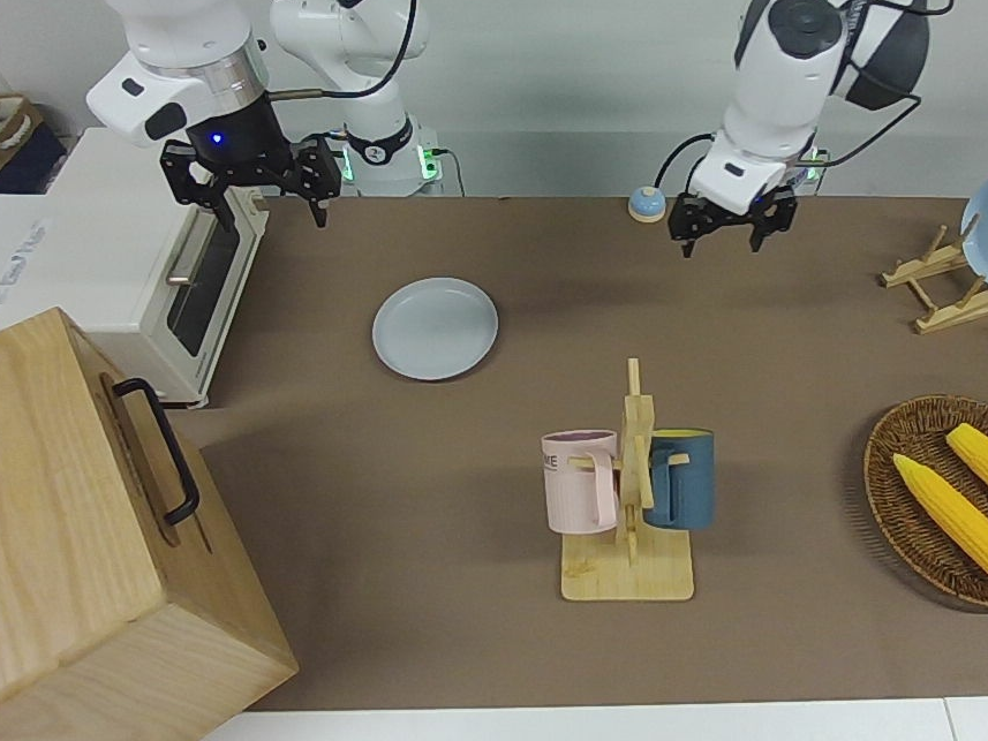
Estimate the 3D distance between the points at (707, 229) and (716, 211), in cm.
2.9
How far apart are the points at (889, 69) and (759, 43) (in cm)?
14.4
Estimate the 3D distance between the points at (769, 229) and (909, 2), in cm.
28.7
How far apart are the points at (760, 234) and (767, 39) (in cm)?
30.5
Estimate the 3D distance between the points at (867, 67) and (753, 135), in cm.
12.6
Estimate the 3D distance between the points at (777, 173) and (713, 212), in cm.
11.7
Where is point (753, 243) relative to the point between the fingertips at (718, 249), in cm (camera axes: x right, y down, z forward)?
4.5, -0.7, -0.2
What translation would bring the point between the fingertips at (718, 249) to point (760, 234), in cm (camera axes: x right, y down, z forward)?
4.8, -1.6, -2.8
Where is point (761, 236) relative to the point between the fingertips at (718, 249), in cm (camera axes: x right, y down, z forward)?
4.9, -1.3, -2.8
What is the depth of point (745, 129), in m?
0.703
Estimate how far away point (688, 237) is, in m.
0.869
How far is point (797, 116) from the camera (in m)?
0.671
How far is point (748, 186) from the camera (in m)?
0.717
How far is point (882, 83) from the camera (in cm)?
69.0
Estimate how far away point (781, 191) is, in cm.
84.4
